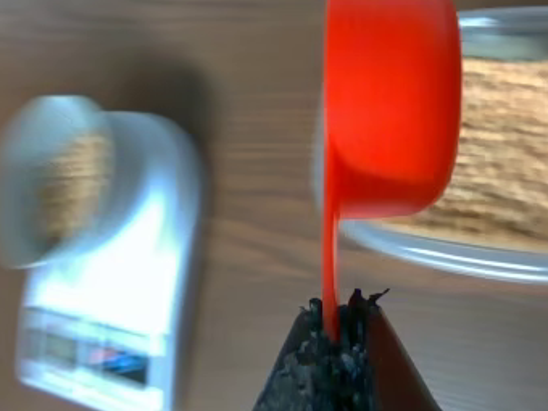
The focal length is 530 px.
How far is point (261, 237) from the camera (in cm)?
36.4
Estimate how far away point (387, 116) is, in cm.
10.5
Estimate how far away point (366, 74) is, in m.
0.10
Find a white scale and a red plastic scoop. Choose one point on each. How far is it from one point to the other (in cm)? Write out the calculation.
White scale: pixel (107, 297), depth ~ 39.0 cm
Red plastic scoop: pixel (392, 78), depth ~ 10.6 cm
Difference in the image plane ~ 21.3 cm
Depth difference = 39.0 - 10.6 = 28.4 cm
Distance = sqrt(difference in the image plane**2 + depth difference**2) = sqrt(21.3**2 + 28.4**2) = 35.5 cm
